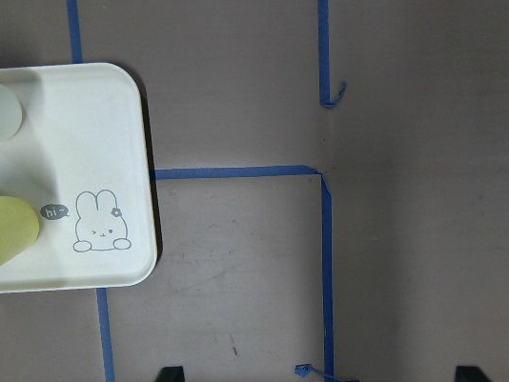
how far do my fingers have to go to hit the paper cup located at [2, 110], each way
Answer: left: 27.6cm; up: 12.6cm; forward: 25.4cm
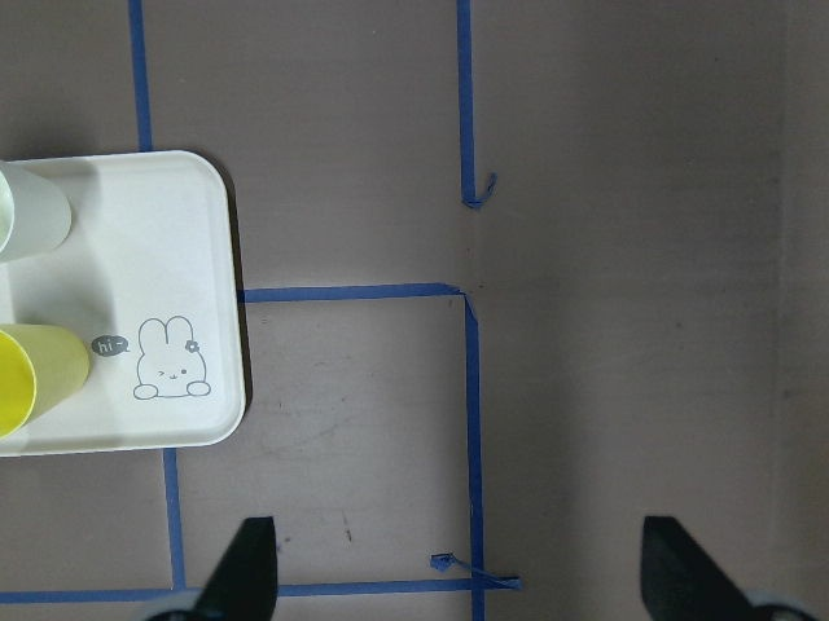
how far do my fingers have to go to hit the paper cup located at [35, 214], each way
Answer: left: 27.1cm; up: 9.6cm; forward: 25.2cm
